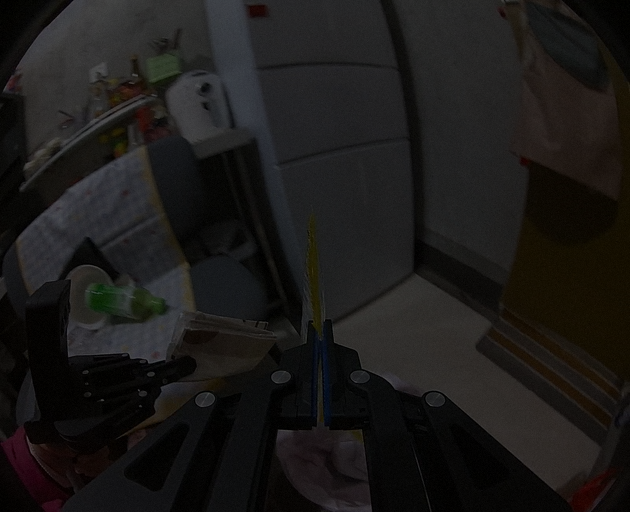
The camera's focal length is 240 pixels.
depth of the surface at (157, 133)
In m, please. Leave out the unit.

0.586

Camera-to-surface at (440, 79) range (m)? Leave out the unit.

0.551

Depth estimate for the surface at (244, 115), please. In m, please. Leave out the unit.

0.626

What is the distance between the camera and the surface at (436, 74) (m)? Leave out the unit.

0.554

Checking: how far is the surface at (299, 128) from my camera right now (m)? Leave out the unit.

0.546

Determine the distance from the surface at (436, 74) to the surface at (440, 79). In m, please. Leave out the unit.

0.027

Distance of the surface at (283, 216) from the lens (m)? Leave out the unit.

0.697

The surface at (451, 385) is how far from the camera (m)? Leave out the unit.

0.595

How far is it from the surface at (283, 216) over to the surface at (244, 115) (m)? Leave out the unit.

0.356

